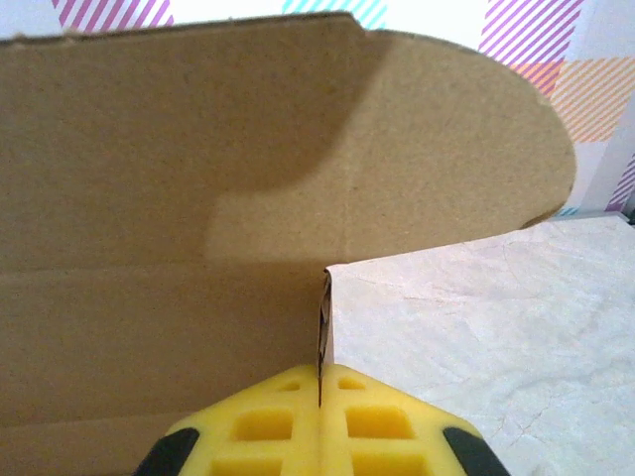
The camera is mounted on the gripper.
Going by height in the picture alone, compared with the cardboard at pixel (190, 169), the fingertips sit lower.
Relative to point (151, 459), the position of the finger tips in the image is higher.
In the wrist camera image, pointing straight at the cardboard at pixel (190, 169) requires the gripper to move up.
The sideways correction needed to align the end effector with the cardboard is 2.3 cm left.
